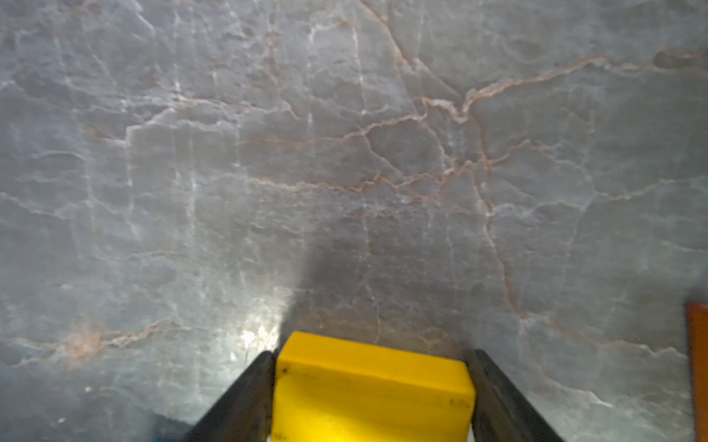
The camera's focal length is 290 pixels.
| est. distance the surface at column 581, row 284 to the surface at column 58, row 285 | 18 cm |
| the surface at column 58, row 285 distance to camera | 11 cm |
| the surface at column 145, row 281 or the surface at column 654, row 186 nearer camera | The surface at column 654, row 186 |
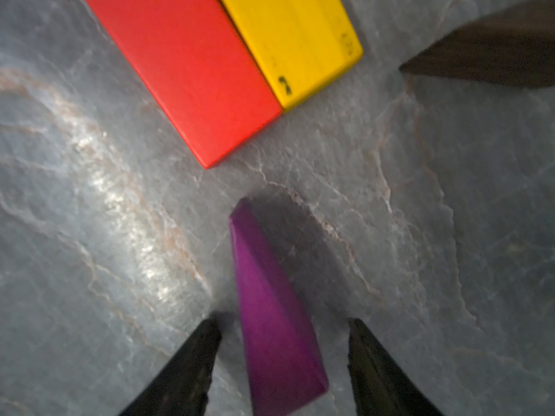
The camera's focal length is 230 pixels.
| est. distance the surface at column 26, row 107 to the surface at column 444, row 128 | 15 cm |
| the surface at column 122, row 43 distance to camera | 6 cm |
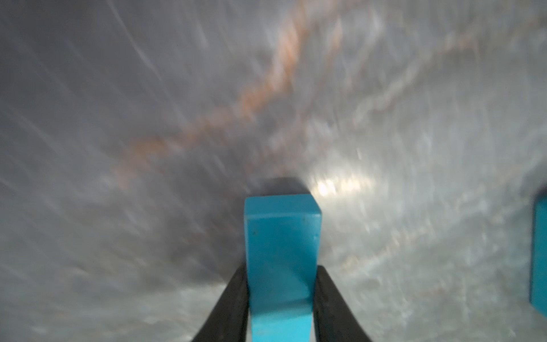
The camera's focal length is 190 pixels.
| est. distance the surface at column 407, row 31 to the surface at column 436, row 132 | 4 cm |
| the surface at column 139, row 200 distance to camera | 8 cm |
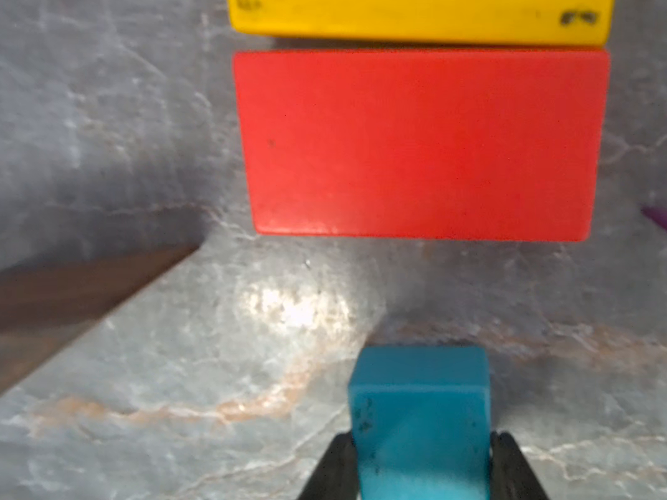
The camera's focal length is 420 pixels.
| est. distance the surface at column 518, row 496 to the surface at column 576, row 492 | 5 cm |
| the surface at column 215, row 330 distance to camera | 11 cm |
